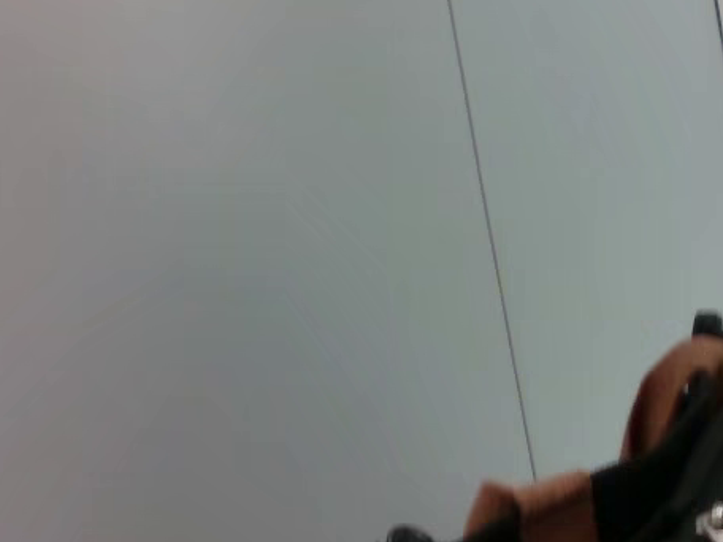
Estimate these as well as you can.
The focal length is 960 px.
- How much distance separates the camera from the surface at column 294, row 525?
(A) 317 millimetres (B) 566 millimetres
- B
- I want to know how far the surface at column 3, row 457 is from the surface at column 244, row 111.
(A) 223 millimetres (B) 321 millimetres
- A
- Estimate how far from the lens the surface at column 3, row 457 is.
(A) 459 millimetres (B) 955 millimetres (C) 220 millimetres
- A
- What's the depth of the surface at column 455, row 414 in this frame?
(A) 303 millimetres (B) 1421 millimetres (C) 657 millimetres
- C
- Compute the depth of the surface at column 327, row 458 in camera coordinates.
(A) 583 millimetres (B) 314 millimetres
- A
